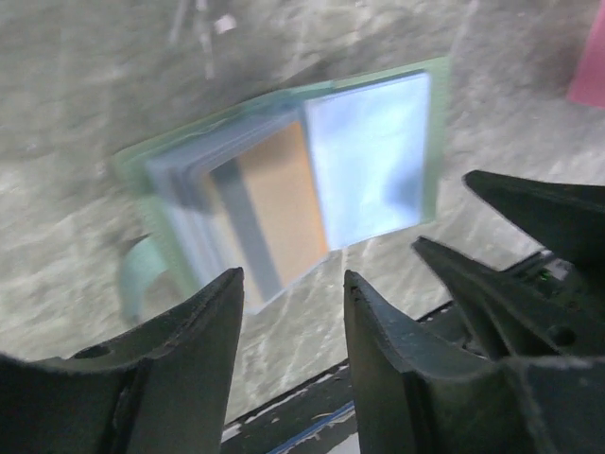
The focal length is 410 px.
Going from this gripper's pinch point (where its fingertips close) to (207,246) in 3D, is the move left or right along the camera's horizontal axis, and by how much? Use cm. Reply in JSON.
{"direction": "left", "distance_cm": 3.9}

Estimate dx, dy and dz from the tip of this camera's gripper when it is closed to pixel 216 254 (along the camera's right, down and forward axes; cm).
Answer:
(-3.6, -0.6, 3.9)

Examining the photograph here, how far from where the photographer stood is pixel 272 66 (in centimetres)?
18.0

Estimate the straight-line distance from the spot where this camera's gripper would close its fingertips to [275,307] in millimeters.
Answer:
115

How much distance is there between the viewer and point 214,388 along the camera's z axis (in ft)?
0.327

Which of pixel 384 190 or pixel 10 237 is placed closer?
pixel 10 237

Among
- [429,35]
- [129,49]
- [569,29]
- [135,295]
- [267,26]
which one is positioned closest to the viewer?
[129,49]

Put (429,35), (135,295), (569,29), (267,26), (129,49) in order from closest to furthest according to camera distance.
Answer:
(129,49)
(267,26)
(135,295)
(429,35)
(569,29)

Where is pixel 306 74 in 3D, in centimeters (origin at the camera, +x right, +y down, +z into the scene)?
(0.2, -7.2, 19.2)

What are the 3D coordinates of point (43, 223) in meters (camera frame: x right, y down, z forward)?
(-0.101, -0.001, 0.159)

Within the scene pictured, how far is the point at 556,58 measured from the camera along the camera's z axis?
301 millimetres

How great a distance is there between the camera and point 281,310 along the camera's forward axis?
0.861 feet

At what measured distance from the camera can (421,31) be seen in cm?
21.7

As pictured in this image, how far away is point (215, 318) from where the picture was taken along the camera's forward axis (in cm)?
10.0

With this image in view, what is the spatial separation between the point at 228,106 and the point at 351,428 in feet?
1.131

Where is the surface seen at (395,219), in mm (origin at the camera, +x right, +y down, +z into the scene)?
(55, -4, 239)

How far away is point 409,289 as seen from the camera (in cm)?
34.2

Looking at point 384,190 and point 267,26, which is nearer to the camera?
point 267,26

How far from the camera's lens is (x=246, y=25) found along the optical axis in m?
0.166

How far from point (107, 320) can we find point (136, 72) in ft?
0.378

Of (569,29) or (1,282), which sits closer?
(1,282)

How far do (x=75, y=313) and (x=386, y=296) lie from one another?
22.3 centimetres

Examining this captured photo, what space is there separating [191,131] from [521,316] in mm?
159

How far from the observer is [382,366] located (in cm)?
6.9

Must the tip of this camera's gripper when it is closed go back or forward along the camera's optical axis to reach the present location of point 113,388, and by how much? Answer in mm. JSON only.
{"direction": "back", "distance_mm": 100}

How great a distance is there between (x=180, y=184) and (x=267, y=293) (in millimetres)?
79

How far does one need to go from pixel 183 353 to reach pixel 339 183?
0.150 meters
